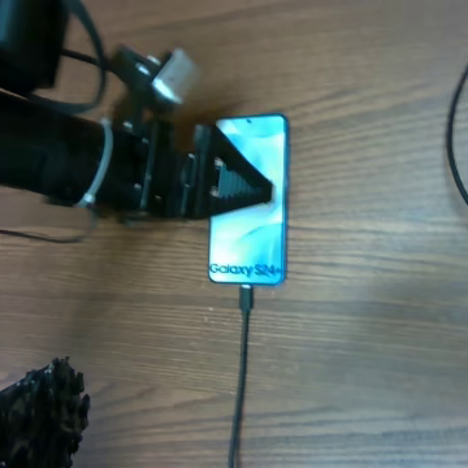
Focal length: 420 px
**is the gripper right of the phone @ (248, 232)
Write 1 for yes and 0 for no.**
1

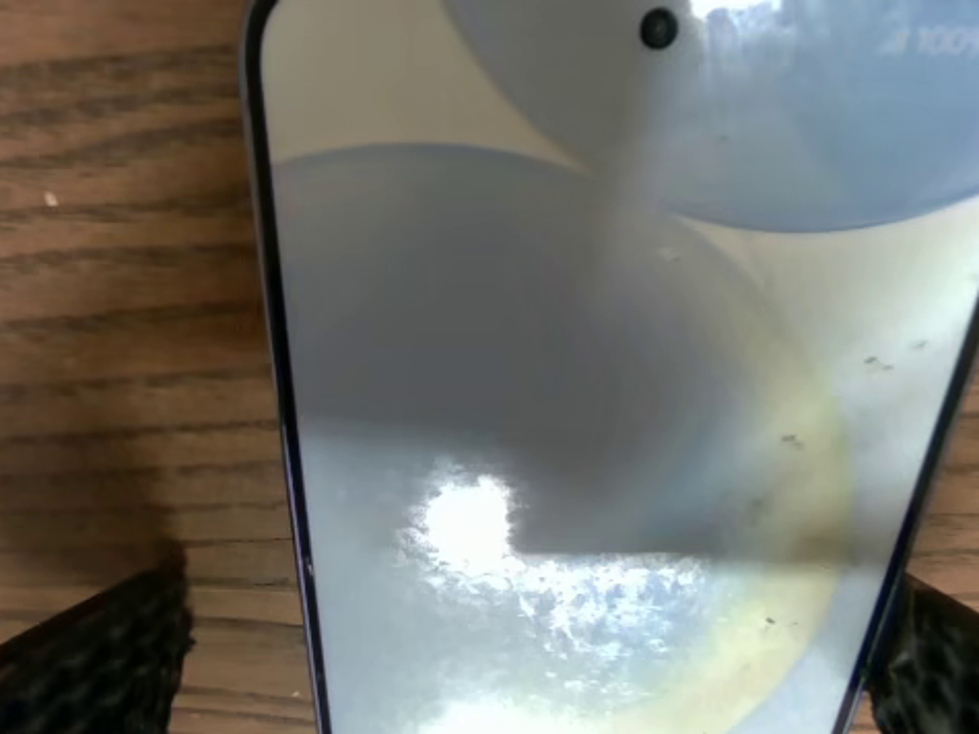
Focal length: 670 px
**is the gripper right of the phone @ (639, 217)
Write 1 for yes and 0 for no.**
0

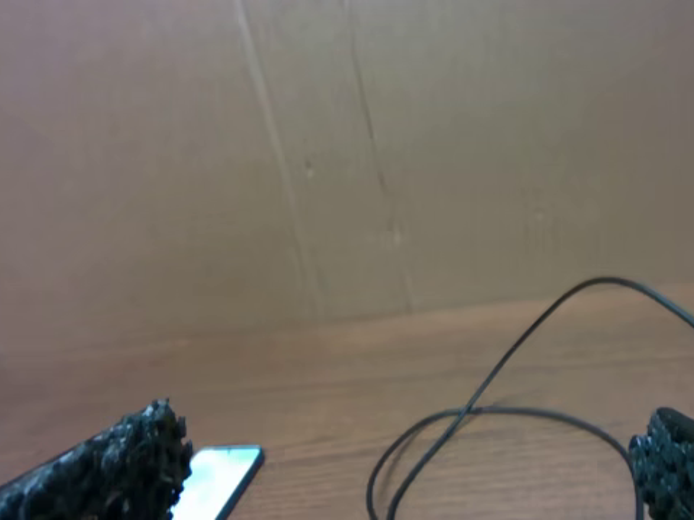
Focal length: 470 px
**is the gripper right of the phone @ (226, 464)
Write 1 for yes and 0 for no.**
1

